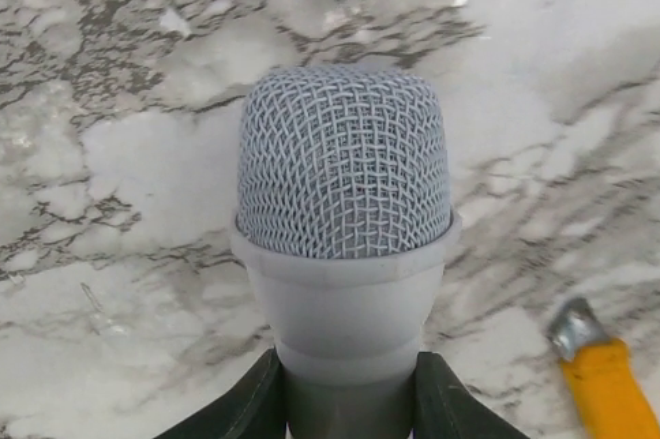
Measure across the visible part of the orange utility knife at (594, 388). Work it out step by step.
Physical size: about 2.5 cm
Endpoints: (574, 397), (632, 374)
Apparent size = sqrt((632 - 574)^2 + (397 - 374)^2) = 62 px
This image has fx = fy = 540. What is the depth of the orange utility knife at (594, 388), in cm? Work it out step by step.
Depth = focal length * physical size / apparent size = 540 * 2.5 / 62 = 21.8 cm
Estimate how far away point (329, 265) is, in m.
0.098
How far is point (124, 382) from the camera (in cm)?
18.6
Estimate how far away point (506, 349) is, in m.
0.220
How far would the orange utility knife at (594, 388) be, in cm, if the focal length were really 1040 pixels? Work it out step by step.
Depth = focal length * physical size / apparent size = 1040 * 2.5 / 62 = 41.9 cm
